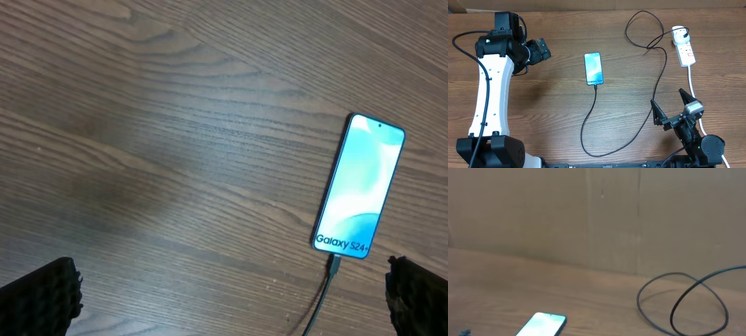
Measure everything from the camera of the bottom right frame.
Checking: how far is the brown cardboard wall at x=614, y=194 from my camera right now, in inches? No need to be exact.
25 in

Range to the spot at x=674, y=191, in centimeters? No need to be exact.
58 cm

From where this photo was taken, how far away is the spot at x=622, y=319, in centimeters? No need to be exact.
51 cm

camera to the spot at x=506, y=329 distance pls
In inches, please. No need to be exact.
19 in

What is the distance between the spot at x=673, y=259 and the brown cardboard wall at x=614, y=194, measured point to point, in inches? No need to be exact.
9 in

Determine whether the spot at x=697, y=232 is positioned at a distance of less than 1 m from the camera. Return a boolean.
true

